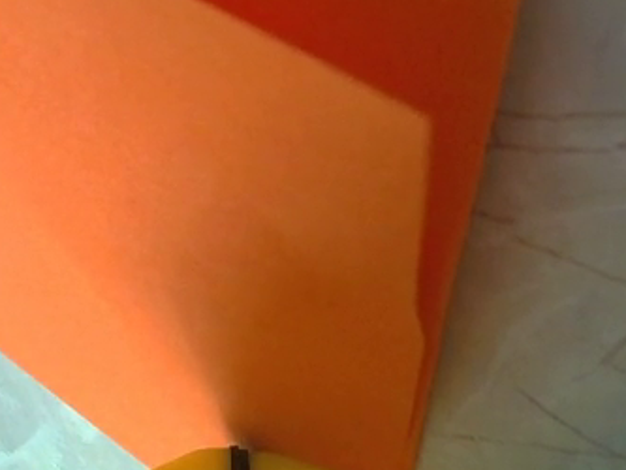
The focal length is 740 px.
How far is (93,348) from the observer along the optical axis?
0.340ft

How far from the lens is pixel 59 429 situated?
0.13 m

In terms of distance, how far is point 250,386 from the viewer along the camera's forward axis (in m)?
0.08

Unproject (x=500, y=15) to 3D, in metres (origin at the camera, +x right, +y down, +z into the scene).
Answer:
(0.011, -0.013, 0.045)

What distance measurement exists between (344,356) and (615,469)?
0.02m

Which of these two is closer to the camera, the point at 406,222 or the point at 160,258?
the point at 406,222

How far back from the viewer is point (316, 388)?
0.07 m

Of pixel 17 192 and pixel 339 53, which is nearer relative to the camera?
pixel 339 53

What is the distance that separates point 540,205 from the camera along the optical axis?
0.170 ft

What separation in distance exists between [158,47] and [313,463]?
1.91 inches

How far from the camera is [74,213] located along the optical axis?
86mm

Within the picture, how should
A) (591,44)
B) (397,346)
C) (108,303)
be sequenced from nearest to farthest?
(591,44) < (397,346) < (108,303)

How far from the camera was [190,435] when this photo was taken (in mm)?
98

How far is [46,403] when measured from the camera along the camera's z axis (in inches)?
5.13

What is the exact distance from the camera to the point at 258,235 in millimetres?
67

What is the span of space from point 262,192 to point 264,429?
3.4 cm

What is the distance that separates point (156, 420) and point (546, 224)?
0.07 metres

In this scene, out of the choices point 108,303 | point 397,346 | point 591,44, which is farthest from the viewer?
point 108,303

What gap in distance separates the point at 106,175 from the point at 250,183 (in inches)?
0.84

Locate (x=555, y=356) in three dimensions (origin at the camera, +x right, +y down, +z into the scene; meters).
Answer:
(0.018, 0.009, 0.058)

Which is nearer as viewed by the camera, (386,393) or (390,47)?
(390,47)

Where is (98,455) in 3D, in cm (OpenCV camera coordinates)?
(-3.8, 3.9, 12.7)

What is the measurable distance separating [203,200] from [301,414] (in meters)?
0.03
